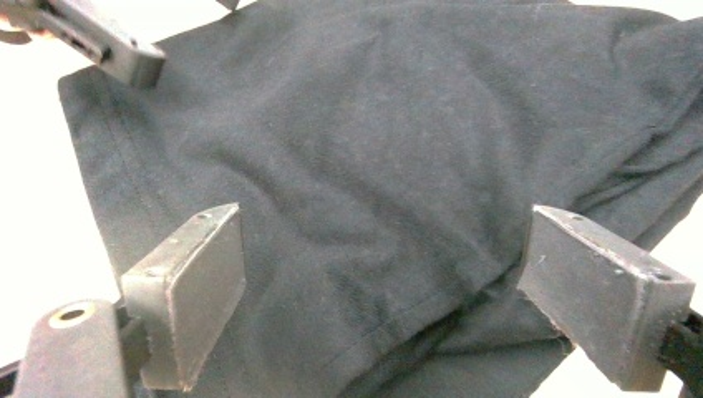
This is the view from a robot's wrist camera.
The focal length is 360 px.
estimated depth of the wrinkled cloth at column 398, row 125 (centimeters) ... 16.2
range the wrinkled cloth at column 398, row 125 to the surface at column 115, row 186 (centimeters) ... 12.9
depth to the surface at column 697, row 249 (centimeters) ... 13.7
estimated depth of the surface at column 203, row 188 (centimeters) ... 15.4
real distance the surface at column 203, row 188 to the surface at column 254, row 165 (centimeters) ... 2.4
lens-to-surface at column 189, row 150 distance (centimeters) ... 16.7
